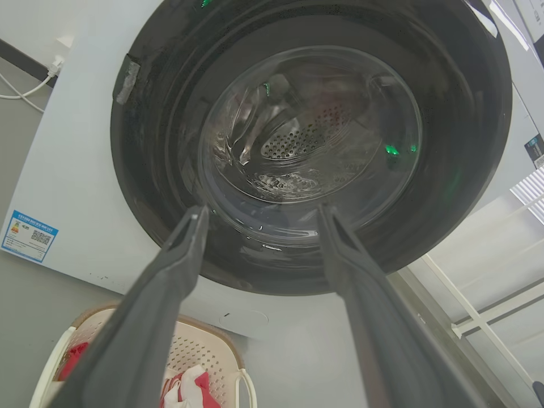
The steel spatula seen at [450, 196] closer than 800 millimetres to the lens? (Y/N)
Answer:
not found
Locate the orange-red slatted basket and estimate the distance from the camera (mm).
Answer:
not in the image
